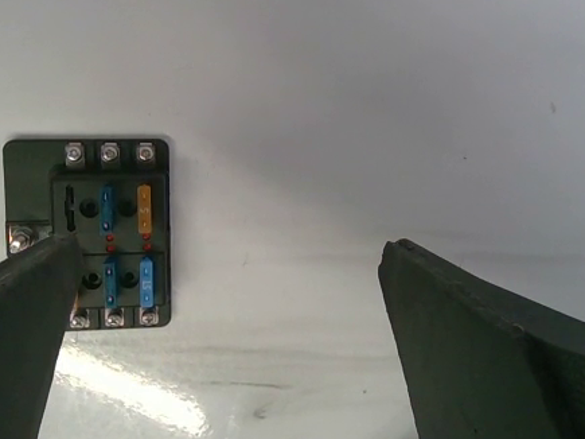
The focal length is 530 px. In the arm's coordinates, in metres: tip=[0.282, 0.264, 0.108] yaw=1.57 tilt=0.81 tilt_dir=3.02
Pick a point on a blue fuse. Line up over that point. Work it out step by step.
Blue fuse: pixel (145, 269)
Going straight down, the gripper lands at: (203, 210)
Error right in the image ≈ -0.025 m
Error up in the image ≈ -0.020 m
Image right, in the arm's axes = (cos(yaw), sin(yaw)) = (cos(1.57), sin(1.57)) = (0.001, 1.000)
Image up, in the arm's axes = (-sin(yaw), cos(yaw)) = (-1.000, 0.001)
Move = error right * image right + error up * image up = -0.025 * (0.001, 1.000) + (-0.020) * (-1.000, 0.001) = (0.020, -0.025) m
Goal = tip + move = (0.282, 0.264) + (0.020, -0.025) = (0.302, 0.239) m
Length of the move = sqrt(0.020^2 + (-0.025)^2) = 0.032 m
Lined up before the move (within 0.02 m)? 0.032 >= 0.02, so no
